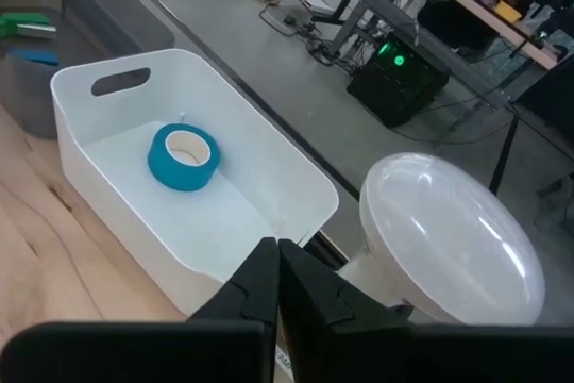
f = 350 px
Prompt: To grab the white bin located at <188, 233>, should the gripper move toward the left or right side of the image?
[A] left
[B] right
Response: [A]

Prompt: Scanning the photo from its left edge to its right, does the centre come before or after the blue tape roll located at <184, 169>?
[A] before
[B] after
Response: [B]

